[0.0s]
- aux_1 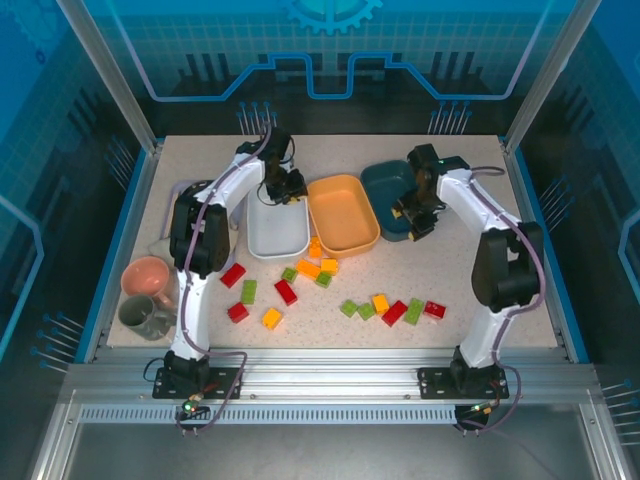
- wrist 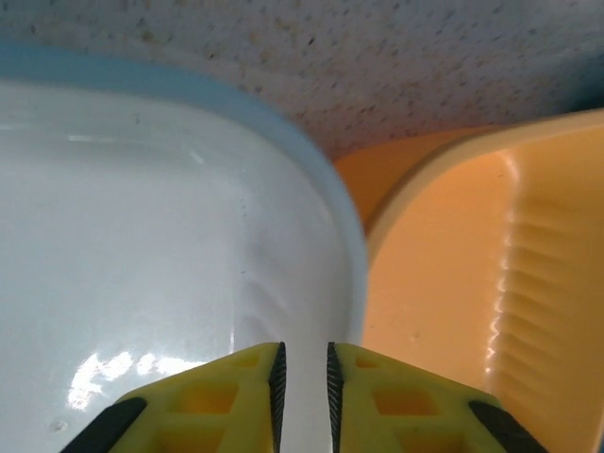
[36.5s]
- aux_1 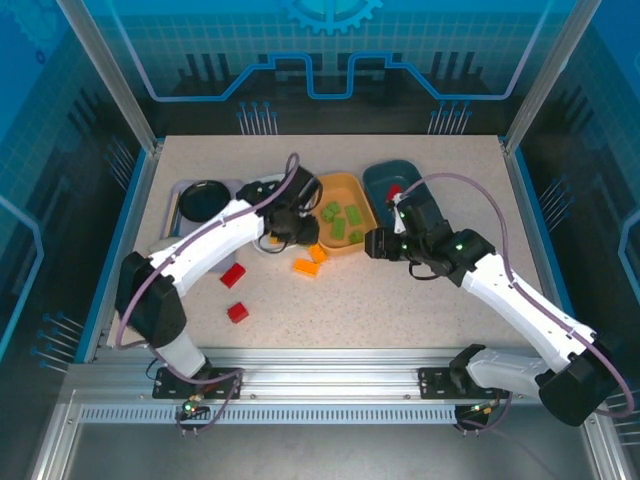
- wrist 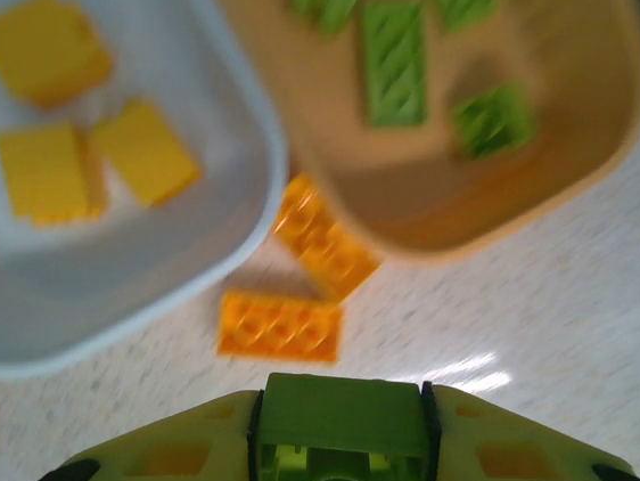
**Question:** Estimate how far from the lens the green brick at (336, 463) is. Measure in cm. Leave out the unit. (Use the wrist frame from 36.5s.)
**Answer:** 7.6

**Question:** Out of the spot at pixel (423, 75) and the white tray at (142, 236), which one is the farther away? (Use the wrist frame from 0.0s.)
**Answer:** spot at pixel (423, 75)

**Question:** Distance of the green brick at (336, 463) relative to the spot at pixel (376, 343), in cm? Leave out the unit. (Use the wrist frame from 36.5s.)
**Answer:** 18.5

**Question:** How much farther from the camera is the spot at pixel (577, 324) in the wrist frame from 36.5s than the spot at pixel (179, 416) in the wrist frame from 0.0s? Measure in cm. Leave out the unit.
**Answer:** 21.5

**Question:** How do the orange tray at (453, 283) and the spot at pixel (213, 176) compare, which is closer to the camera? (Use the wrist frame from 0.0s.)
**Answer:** spot at pixel (213, 176)

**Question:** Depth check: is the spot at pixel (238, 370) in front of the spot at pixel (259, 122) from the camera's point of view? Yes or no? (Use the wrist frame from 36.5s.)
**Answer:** no

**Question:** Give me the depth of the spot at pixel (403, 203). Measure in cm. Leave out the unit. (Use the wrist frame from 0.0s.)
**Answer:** 9.2

